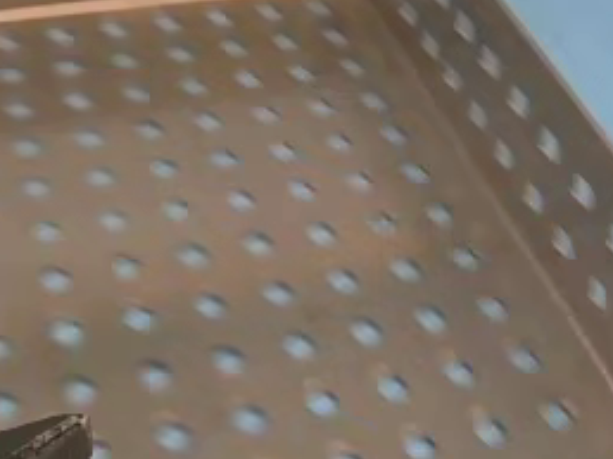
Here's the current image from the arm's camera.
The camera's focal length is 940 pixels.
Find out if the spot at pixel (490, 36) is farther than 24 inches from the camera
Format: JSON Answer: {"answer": false}
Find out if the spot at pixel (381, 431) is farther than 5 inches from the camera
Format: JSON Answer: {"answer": true}
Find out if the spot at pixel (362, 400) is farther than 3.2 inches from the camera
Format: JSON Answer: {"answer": true}
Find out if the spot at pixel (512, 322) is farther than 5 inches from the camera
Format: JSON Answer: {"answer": true}
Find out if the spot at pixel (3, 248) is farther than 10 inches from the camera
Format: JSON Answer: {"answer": false}
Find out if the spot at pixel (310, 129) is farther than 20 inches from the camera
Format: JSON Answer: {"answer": false}
